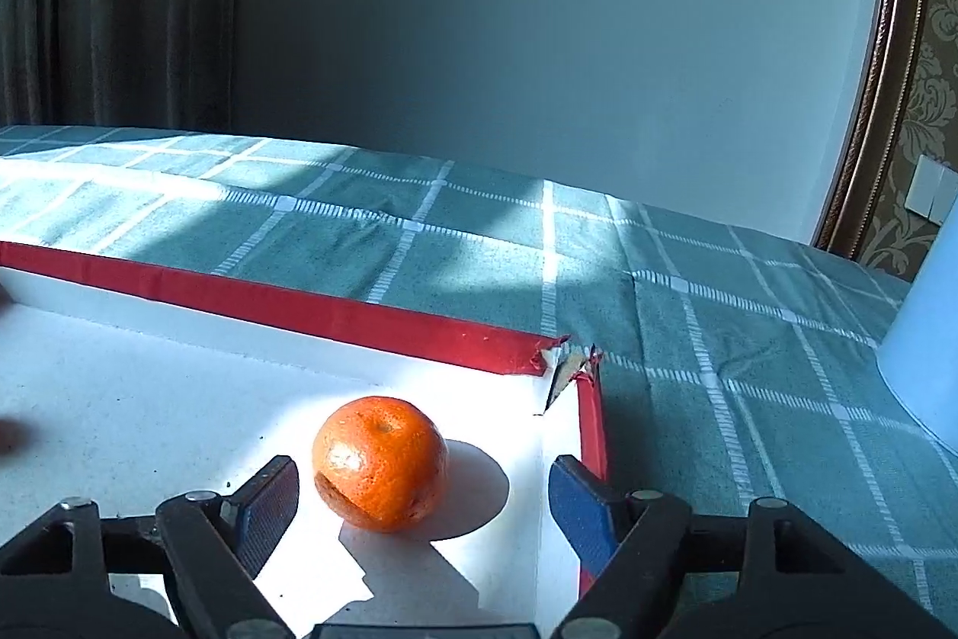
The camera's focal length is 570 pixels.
Query: Tell me: right or left, which way does the red shallow box at 132,384 have to move to be centred across the width of the photo?
A. right B. left
Result: A. right
Query: When the red shallow box at 132,384 is moved to the orange at 377,453, does it go right or left in the photo?
A. left B. right
Result: B. right
Query: Does the orange at 377,453 come in wider than 0.02 m?
A. No B. Yes
Result: B. Yes
